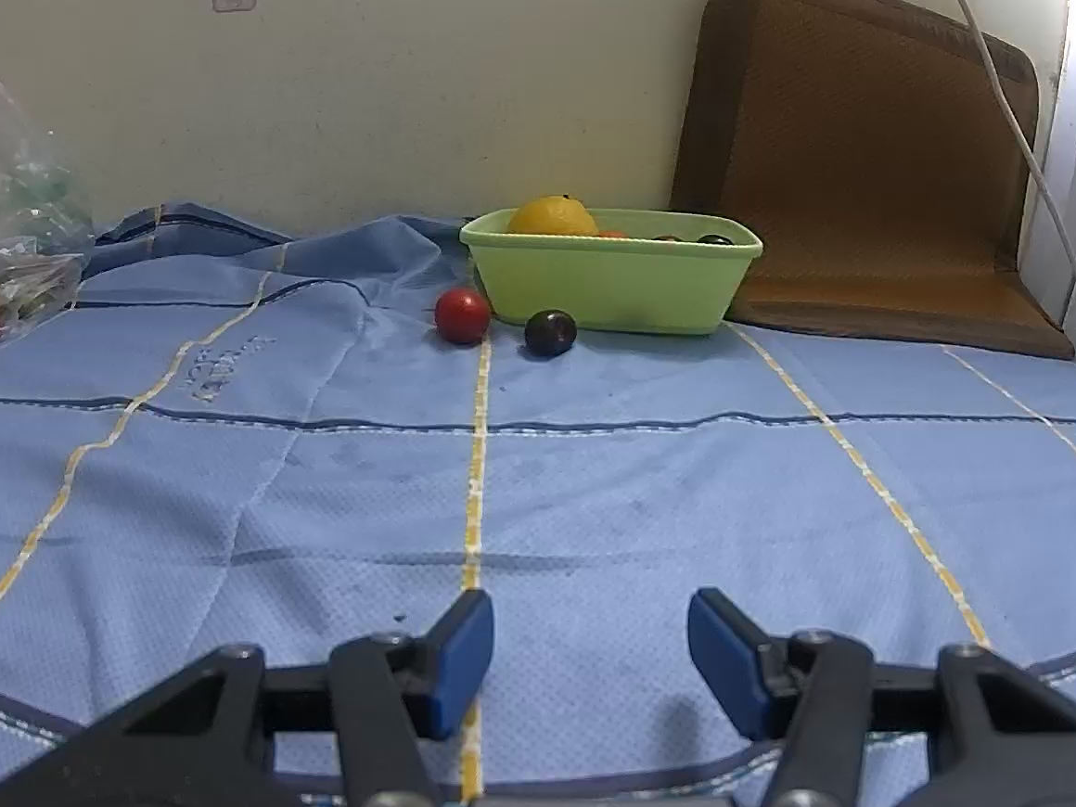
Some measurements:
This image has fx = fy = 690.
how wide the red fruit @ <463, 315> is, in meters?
0.029 m
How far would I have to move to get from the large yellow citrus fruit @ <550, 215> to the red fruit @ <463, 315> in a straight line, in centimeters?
14.0 cm
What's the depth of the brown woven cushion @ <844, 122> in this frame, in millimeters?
488 mm
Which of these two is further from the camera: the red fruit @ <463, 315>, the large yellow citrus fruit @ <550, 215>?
The large yellow citrus fruit
